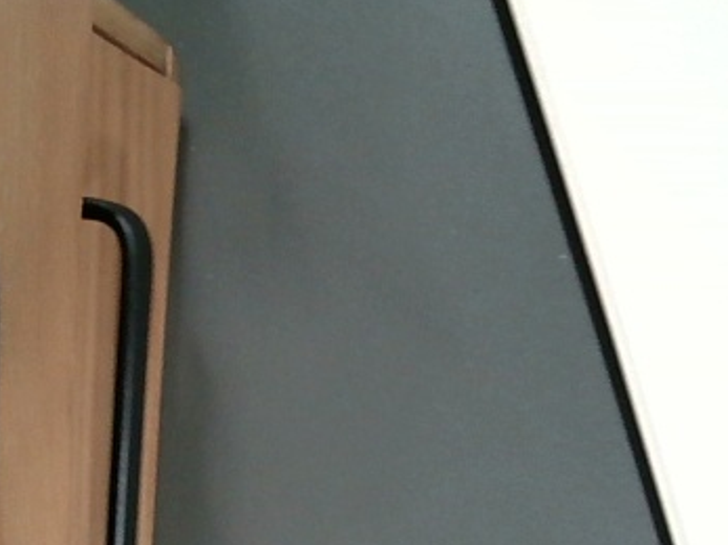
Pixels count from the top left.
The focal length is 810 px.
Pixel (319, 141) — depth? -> I'd say 37.3 cm.
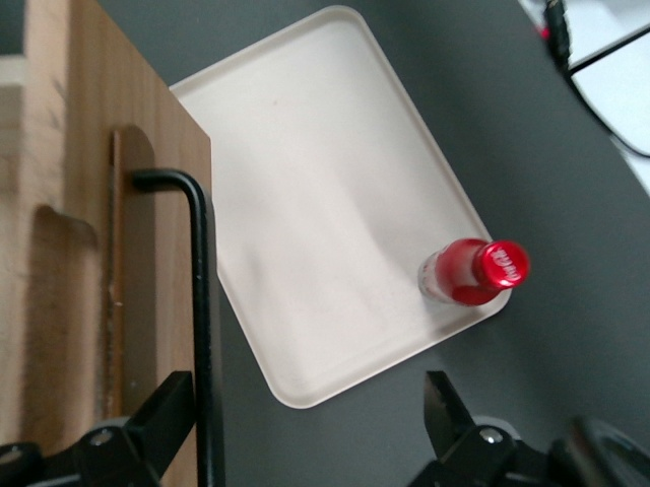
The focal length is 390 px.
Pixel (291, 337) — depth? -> I'd say 41.3 cm.
